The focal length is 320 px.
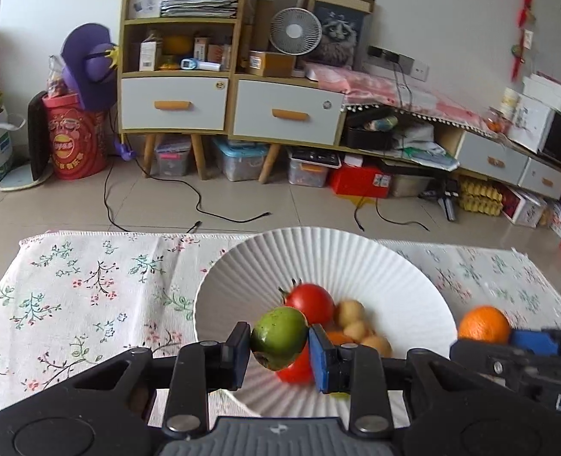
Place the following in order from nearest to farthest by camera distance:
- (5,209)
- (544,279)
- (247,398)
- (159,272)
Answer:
(247,398) < (159,272) < (544,279) < (5,209)

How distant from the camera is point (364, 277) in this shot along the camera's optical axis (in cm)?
29.7

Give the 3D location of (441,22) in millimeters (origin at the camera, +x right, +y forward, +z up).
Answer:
(725, 1097, 961)

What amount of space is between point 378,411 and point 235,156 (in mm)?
1138

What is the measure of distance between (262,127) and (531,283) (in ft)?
3.037

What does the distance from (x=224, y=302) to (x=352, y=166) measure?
1.041 m

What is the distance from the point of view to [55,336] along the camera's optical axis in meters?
0.213

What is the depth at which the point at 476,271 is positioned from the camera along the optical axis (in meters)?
0.384

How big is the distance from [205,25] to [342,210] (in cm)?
87.7

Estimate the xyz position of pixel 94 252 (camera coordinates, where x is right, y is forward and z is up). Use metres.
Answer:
(-0.203, 0.306, -0.023)

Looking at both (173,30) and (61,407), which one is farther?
(173,30)

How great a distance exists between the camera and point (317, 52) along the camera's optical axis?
1.147 m

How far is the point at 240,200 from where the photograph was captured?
1.098m

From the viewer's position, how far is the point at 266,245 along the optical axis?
297mm

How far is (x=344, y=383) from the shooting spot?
9.9 cm

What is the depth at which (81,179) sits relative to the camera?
1.076 metres

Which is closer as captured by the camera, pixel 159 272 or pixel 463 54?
pixel 159 272

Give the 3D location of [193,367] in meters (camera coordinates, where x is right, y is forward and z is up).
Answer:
(-0.025, 0.084, -0.040)

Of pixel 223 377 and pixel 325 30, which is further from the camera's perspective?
pixel 325 30

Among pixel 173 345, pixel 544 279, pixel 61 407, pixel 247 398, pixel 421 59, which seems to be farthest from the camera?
pixel 421 59

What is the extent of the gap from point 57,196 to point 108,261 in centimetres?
94.3

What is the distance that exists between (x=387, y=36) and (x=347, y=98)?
46.6 centimetres

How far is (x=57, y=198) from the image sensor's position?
95.8cm
